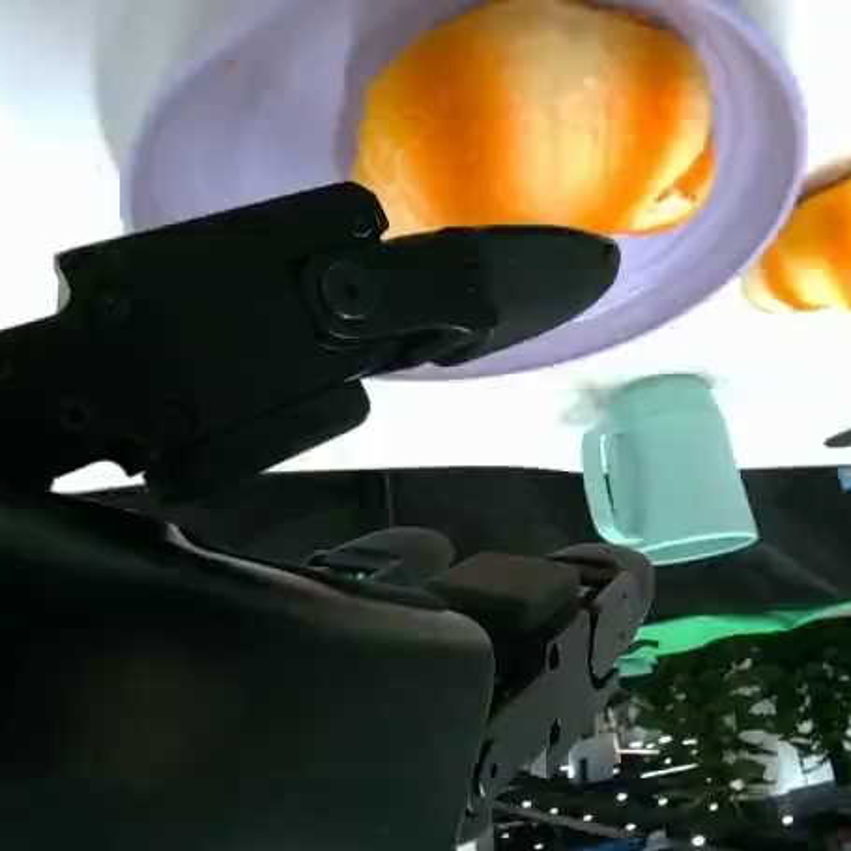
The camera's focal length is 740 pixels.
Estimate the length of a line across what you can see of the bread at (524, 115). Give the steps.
Actual span ~ 8.4 cm
Endpoints: (366, 113), (710, 119)
Span in the image = sqrt((710 - 366)**2 + (119 - 113)**2) = 344 px
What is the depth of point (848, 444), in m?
0.611
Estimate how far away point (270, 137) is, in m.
0.196
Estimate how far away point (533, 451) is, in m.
0.505
